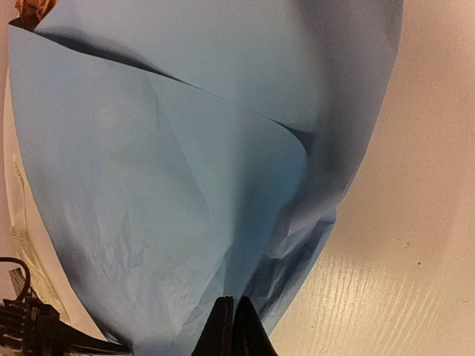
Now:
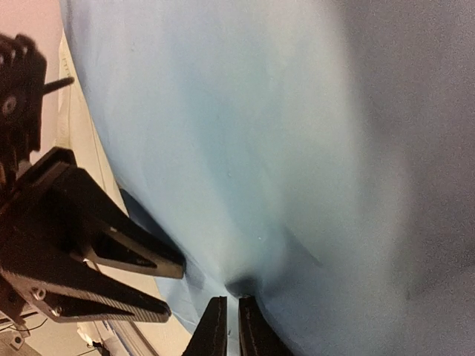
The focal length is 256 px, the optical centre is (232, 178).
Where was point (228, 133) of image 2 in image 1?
[156, 295]
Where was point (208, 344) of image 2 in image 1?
on the gripper
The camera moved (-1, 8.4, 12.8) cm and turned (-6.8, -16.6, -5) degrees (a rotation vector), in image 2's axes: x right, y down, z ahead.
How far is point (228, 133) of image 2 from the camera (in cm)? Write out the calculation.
In image 1: (156, 295)
Lens distortion: too large to triangulate
Estimated depth: about 8.3 cm
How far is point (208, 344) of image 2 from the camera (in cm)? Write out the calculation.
In image 1: it moves with the camera, so can't triangulate
Estimated depth: about 6.2 cm
